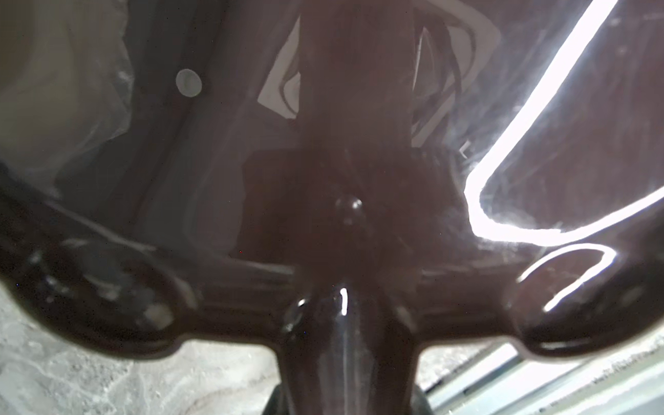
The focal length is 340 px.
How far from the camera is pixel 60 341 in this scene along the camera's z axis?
0.17 metres

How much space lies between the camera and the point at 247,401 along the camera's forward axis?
19.0 centimetres

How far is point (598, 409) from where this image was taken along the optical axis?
0.541 ft

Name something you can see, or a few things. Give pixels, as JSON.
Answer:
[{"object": "dark brown dustpan", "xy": [348, 161]}]

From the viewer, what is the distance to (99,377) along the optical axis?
18.3cm

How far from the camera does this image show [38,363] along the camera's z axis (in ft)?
0.59

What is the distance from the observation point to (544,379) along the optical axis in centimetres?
15.7

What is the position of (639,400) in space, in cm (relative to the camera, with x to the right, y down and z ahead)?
(15.1, 8.9, 15.7)

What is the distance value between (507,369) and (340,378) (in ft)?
0.46

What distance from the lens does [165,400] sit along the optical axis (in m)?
0.19

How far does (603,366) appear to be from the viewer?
0.475ft

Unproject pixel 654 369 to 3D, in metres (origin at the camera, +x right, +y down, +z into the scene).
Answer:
(0.144, 0.068, 0.143)
